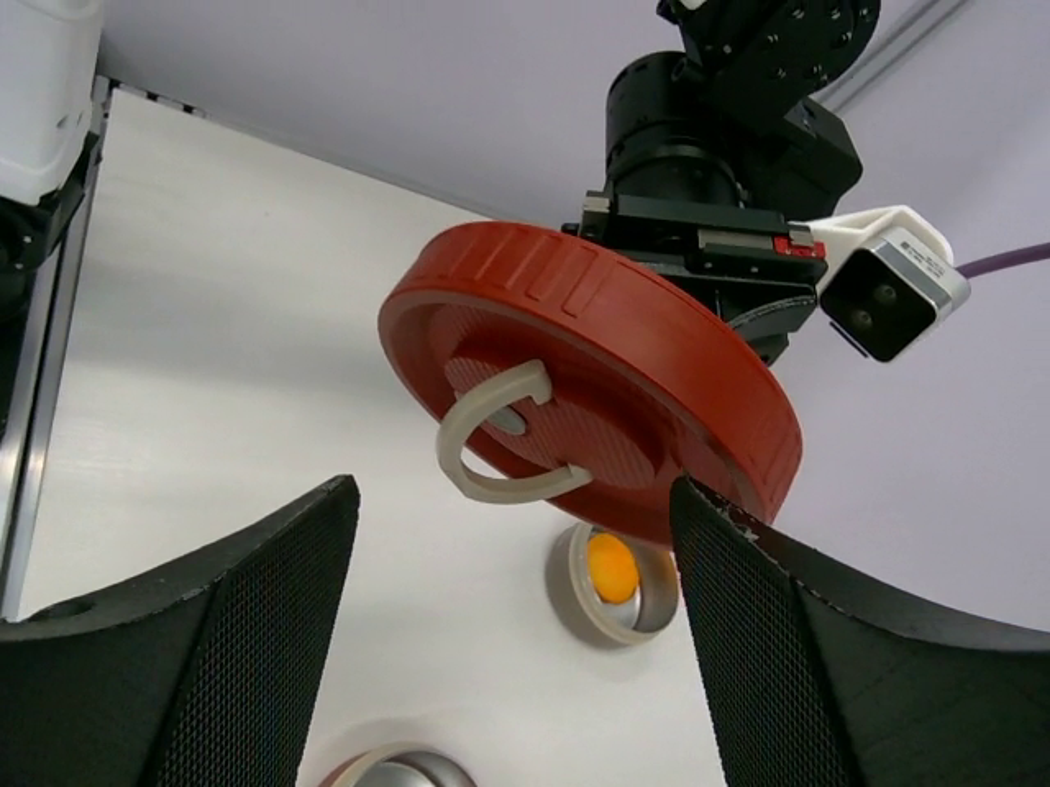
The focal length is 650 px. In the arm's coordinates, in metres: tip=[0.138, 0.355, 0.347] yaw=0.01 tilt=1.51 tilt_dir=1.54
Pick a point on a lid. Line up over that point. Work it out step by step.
Lid: at (661, 394)
Spot straight below the gripper: (508, 486)
Error right in the image ≈ 0.004 m
Error up in the image ≈ 0.002 m
Image right, in the arm's axes = (cos(yaw), sin(yaw)) = (cos(0.01), sin(0.01)) = (1.000, 0.010)
Image up, in the arm's axes = (-sin(yaw), cos(yaw)) = (-0.010, 1.000)
Move = error right · image right + error up · image up = 0.004 · (1.000, 0.010) + 0.002 · (-0.010, 1.000) = (0.004, 0.002) m
New position = tip + move = (0.138, 0.355) + (0.004, 0.002) = (0.142, 0.357) m
Length of the move = √(0.004² + 0.002²) = 0.004 m
Already lined up (within 0.02 m)? 0.004 < 0.02, so yes
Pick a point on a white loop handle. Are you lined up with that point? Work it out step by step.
White loop handle: at (522, 381)
Spot straight below the gripper: (508, 486)
Error right in the image ≈ -0.004 m
Error up in the image ≈ 0.022 m
Image right, in the arm's axes = (cos(yaw), sin(yaw)) = (cos(0.01), sin(0.01)) = (1.000, 0.010)
Image up, in the arm's axes = (-sin(yaw), cos(yaw)) = (-0.010, 1.000)
Move = error right · image right + error up · image up = -0.004 · (1.000, 0.010) + 0.022 · (-0.010, 1.000) = (-0.004, 0.022) m
New position = tip + move = (0.138, 0.355) + (-0.004, 0.022) = (0.134, 0.377) m
Length of the move = √((-0.004)² + 0.022²) = 0.022 m
Lined up (within 0.02 m)? 0.022 ≥ 0.02, so no
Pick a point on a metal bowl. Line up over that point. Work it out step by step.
Metal bowl: at (602, 623)
Spot straight below the gripper: (508, 486)
Error right in the image ≈ 0.284 m
Error up in the image ≈ 0.083 m (measured in the arm's xy plane; from this camera angle, the point appears below the landing spot)
Image right, in the arm's axes = (cos(yaw), sin(yaw)) = (cos(0.01), sin(0.01)) = (1.000, 0.010)
Image up, in the arm's axes = (-sin(yaw), cos(yaw)) = (-0.010, 1.000)
Move = error right · image right + error up · image up = 0.284 · (1.000, 0.010) + 0.083 · (-0.010, 1.000) = (0.283, 0.086) m
New position = tip + move = (0.138, 0.355) + (0.283, 0.086) = (0.421, 0.441) m
Length of the move = √(0.283² + 0.086²) = 0.296 m
Already lined up (within 0.02 m)? 0.296 ≥ 0.02, so no
